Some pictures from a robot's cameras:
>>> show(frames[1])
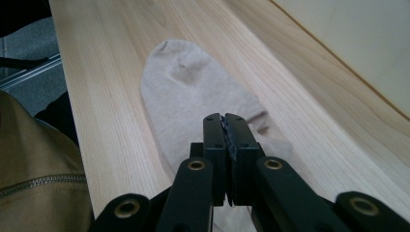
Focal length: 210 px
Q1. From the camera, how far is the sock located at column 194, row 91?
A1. 19.7 cm.

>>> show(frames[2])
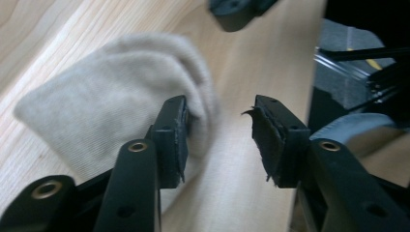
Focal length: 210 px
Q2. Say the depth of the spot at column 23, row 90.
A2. 12.7 cm.

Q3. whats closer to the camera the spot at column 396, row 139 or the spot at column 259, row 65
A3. The spot at column 259, row 65.

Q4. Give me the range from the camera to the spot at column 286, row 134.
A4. 7.0 cm.

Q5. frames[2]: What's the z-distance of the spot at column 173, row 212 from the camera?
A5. 12.6 cm.

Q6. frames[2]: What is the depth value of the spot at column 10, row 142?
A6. 11.7 cm.

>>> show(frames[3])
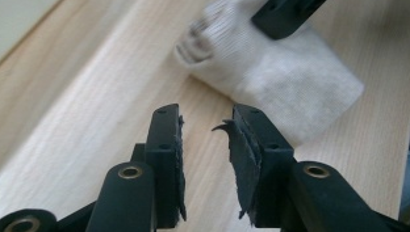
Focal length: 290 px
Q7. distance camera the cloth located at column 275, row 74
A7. 15.3 cm.

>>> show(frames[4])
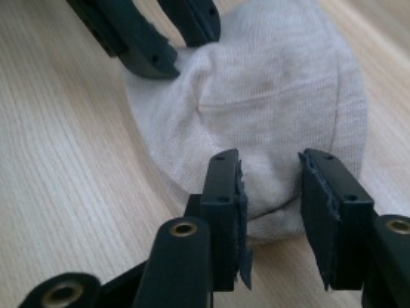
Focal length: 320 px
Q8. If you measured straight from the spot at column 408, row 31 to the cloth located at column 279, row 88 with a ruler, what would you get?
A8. 10.4 cm.

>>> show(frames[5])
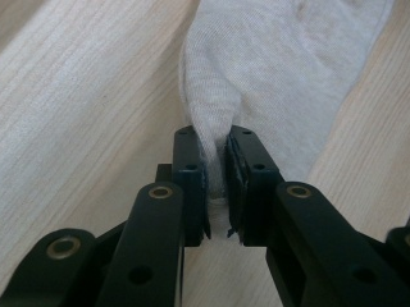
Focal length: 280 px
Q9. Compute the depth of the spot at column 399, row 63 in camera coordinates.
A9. 15.5 cm.

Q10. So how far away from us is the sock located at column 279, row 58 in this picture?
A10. 12.7 cm.

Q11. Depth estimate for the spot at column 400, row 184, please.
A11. 14.6 cm.

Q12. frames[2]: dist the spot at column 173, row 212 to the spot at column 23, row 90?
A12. 11.8 cm.

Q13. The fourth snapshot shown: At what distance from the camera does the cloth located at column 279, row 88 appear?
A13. 9.3 cm.

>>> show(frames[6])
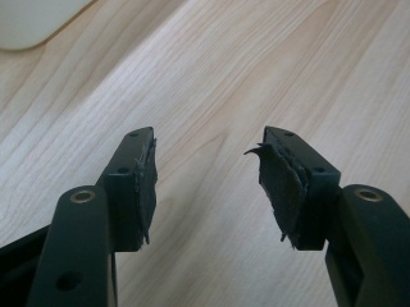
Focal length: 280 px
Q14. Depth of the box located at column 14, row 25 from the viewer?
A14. 13.5 cm.

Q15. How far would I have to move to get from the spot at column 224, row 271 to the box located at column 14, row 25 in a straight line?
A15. 16.3 cm.

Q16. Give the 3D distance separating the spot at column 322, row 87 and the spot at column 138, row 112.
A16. 11.7 cm.

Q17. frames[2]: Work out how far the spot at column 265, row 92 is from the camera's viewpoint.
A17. 17.3 cm.

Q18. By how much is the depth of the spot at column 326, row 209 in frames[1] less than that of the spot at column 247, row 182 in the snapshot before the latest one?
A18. 3.1 cm.

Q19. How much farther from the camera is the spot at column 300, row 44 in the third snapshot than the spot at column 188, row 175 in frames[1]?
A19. 9.9 cm.

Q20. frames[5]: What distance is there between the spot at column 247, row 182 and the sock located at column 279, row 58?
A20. 7.3 cm.

